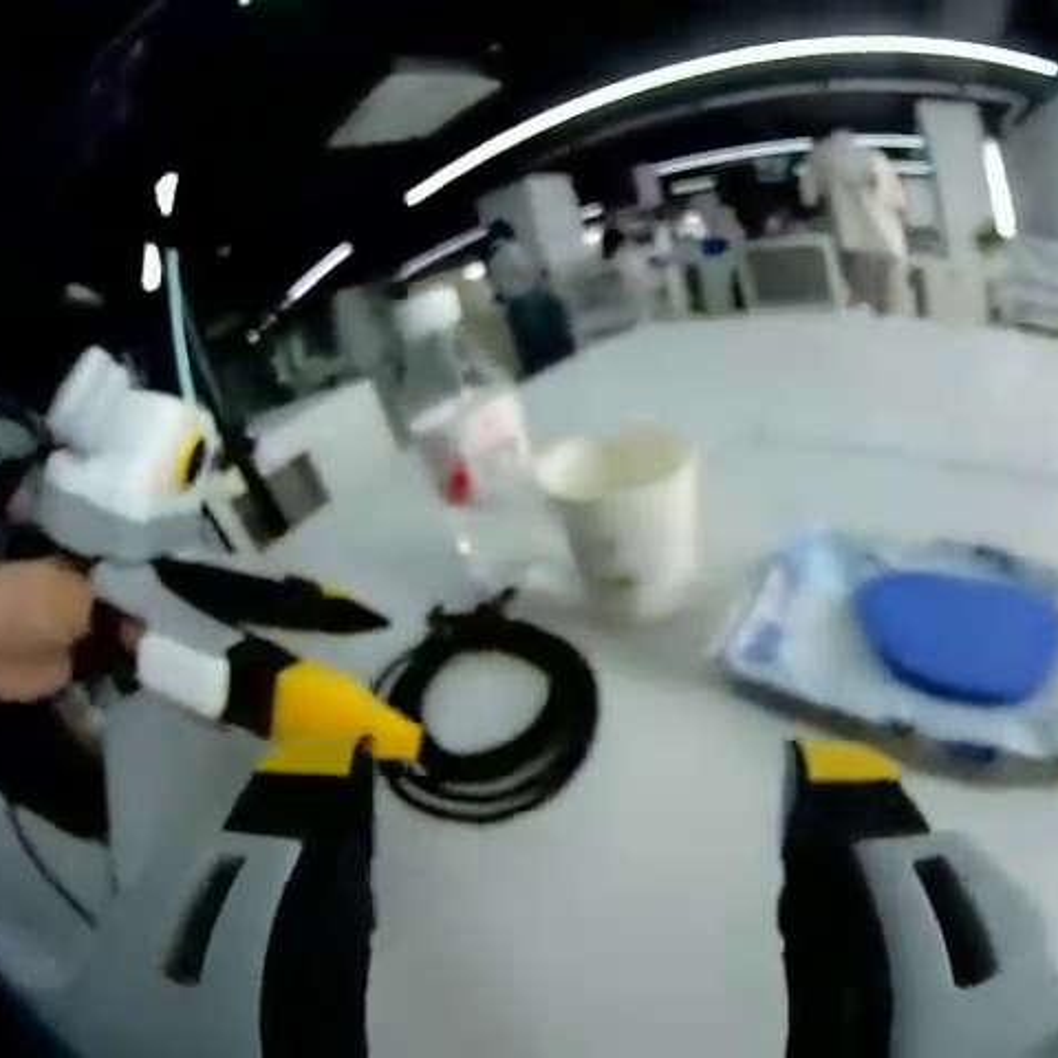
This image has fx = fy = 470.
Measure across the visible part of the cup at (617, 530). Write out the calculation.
True size ~ 8.8 cm
Edge pixels: (617, 437), (617, 618)
Size in pixels = 618 - 437 = 181 px
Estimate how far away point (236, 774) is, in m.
0.195
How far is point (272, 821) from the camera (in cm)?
6.3
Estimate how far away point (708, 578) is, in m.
0.243
